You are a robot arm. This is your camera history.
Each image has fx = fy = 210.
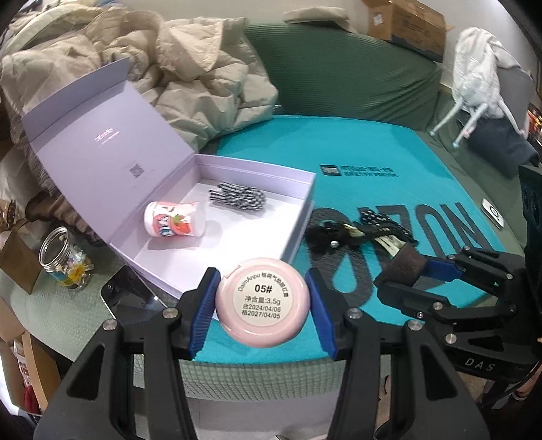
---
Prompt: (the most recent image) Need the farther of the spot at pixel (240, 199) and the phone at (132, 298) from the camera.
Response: spot at pixel (240, 199)

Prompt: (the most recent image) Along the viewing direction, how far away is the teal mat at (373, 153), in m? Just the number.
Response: 0.479

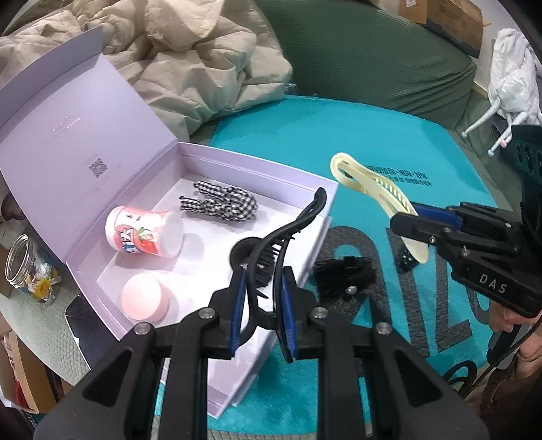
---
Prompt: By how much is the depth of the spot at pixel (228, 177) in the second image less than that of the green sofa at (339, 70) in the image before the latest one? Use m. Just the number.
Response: 0.270

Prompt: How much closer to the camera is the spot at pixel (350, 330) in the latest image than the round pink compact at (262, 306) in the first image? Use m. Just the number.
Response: 0.030

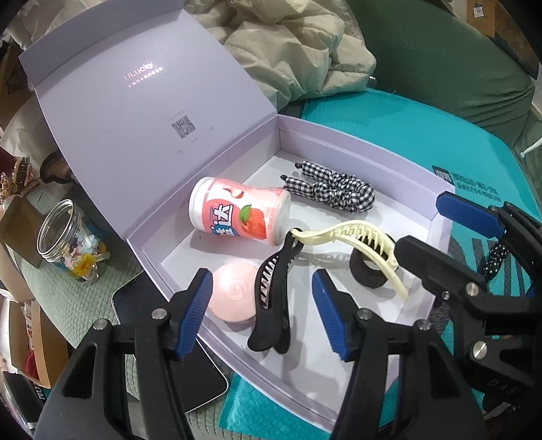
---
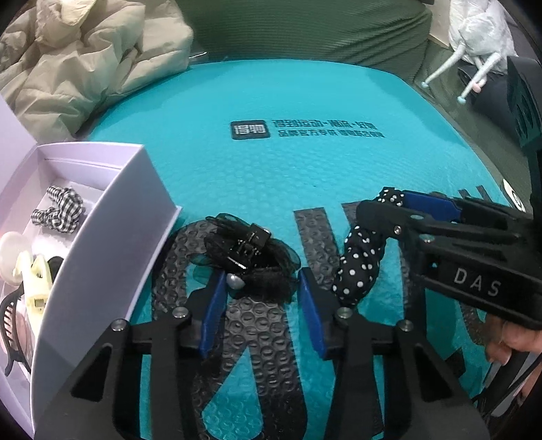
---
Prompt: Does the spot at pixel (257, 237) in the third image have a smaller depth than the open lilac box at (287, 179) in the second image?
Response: yep

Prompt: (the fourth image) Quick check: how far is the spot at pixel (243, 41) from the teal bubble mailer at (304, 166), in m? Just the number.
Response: 0.408

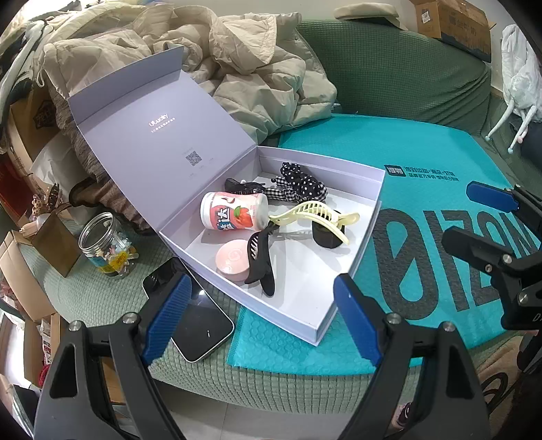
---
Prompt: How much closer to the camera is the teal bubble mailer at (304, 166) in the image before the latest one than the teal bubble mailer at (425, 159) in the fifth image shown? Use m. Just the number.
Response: 0.192

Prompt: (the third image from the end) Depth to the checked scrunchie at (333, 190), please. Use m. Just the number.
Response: 0.205

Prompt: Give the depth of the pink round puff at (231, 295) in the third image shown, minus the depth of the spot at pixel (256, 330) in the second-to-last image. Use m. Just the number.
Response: 0.043

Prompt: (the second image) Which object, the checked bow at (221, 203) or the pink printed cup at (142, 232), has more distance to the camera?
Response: checked bow

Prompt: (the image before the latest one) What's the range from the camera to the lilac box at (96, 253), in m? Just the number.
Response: 0.071

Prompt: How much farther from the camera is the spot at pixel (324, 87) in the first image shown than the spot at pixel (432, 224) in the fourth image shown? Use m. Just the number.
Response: 0.506

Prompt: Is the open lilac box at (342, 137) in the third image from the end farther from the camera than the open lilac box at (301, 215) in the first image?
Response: nope

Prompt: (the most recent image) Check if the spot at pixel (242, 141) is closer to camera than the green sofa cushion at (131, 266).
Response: nope

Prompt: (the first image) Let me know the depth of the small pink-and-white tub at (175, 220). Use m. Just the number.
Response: 0.269

